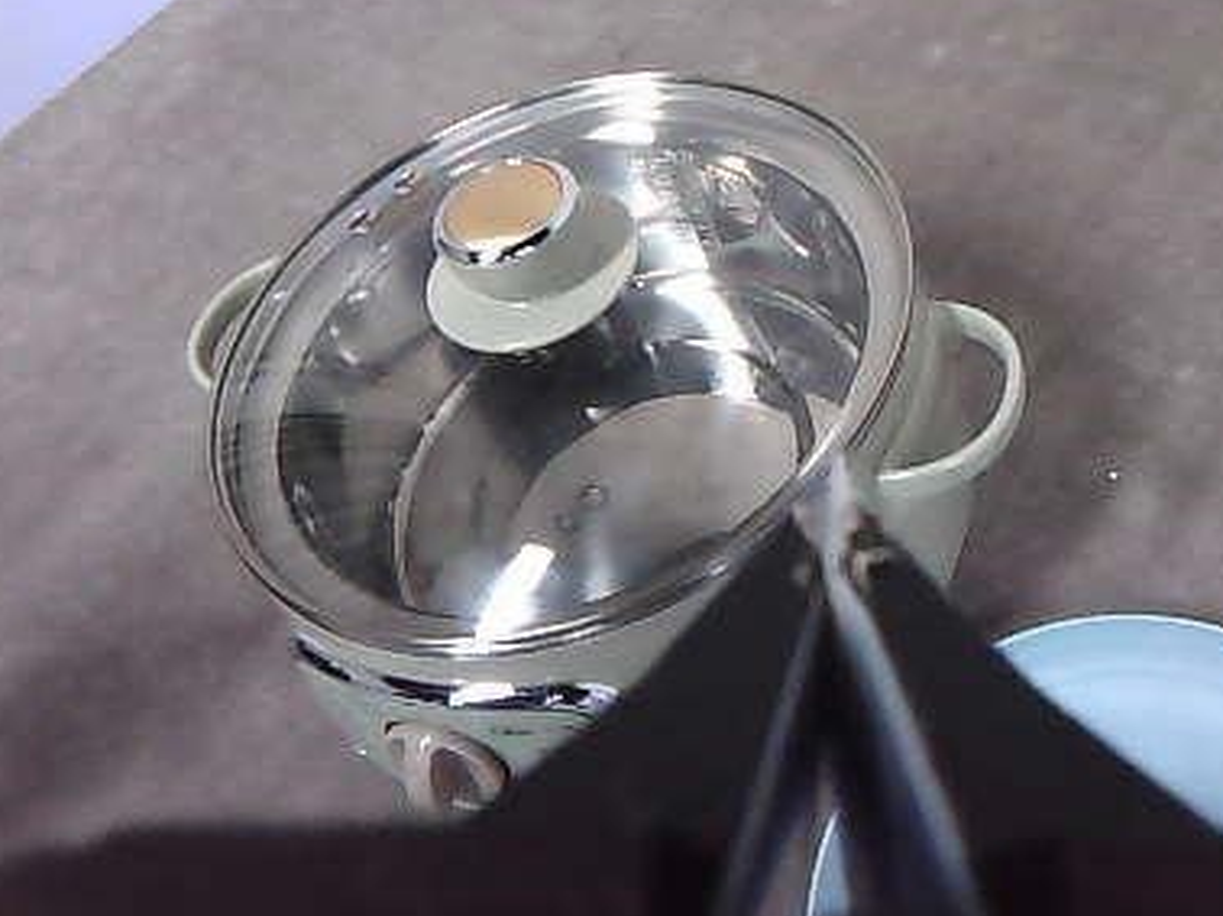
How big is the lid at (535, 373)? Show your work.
Actual size: about 24.1 cm
Edges: (218, 479), (908, 249)
Size in pixels = sqrt((908 - 218)^2 + (479 - 249)^2) = 727 px
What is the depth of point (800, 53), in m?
0.773
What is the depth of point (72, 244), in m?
0.793
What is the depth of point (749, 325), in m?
0.580
